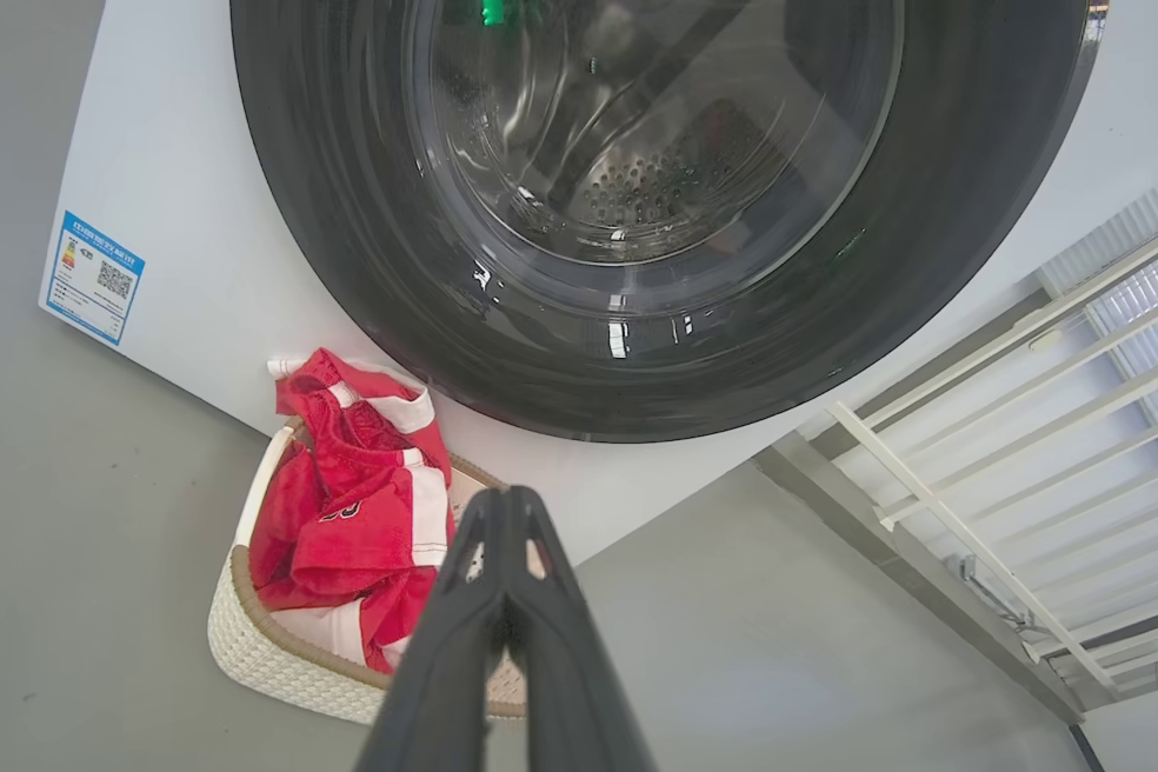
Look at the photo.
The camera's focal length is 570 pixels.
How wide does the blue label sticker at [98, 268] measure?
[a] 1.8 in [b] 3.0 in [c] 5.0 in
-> b
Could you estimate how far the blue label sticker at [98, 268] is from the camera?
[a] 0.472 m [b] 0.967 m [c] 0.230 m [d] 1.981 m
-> a
